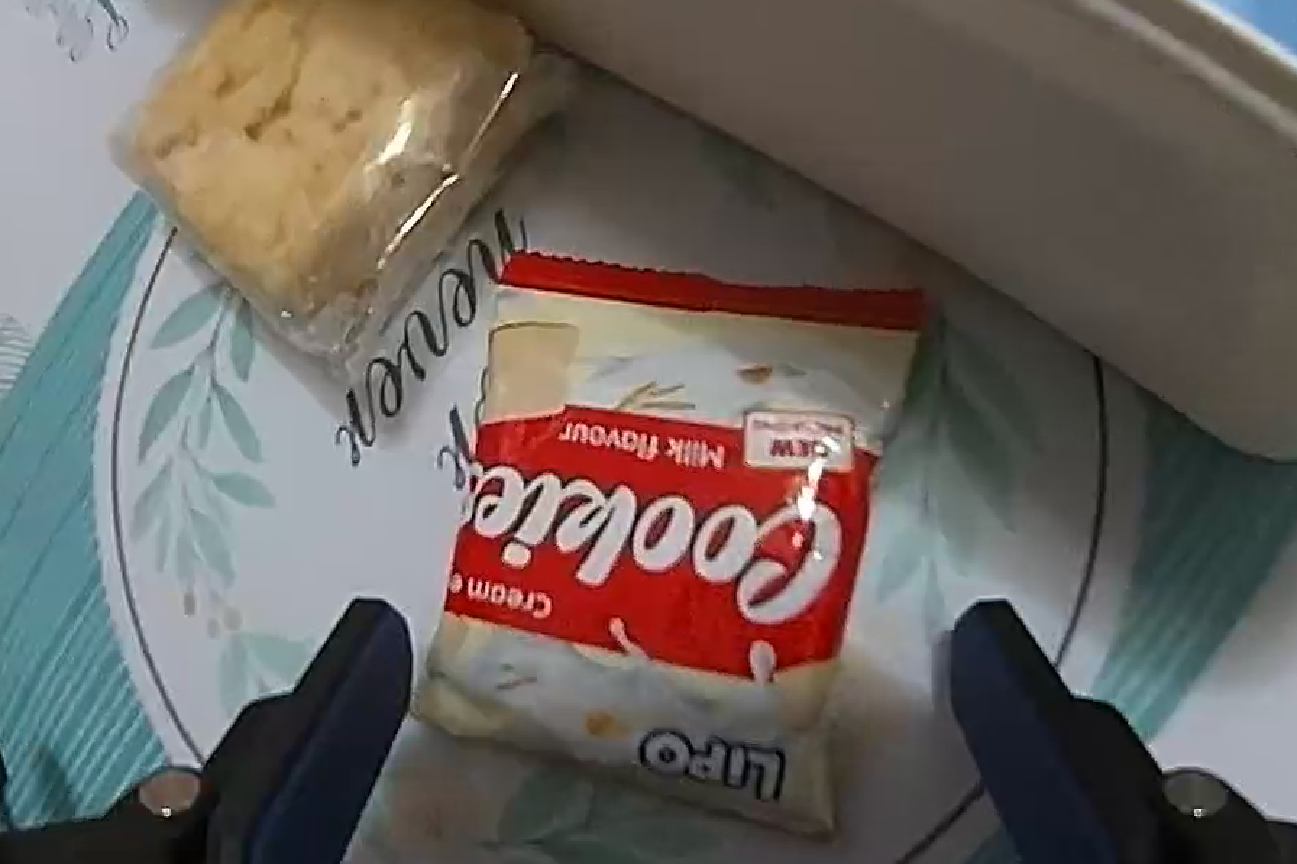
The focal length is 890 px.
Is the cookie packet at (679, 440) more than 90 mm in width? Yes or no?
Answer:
no
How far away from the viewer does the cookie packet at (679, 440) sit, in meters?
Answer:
Somewhere near 0.125 m.
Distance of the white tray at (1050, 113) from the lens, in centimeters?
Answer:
It's 7.3 cm away.
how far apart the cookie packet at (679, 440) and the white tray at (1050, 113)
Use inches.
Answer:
Just about 2.8 in.
